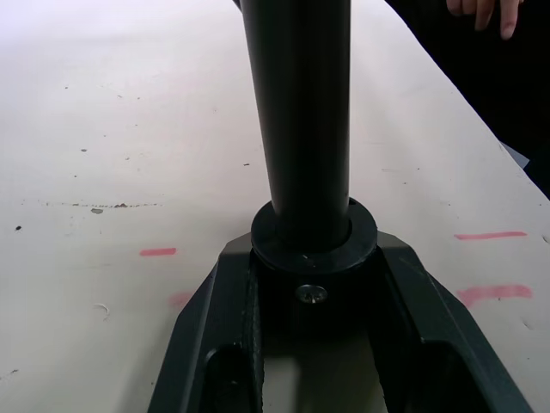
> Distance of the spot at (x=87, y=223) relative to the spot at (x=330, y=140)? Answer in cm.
9.9 cm
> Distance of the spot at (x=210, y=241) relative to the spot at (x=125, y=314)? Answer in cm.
3.3 cm
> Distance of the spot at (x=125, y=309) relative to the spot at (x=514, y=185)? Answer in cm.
14.1 cm
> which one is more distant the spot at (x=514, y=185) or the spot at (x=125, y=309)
the spot at (x=514, y=185)
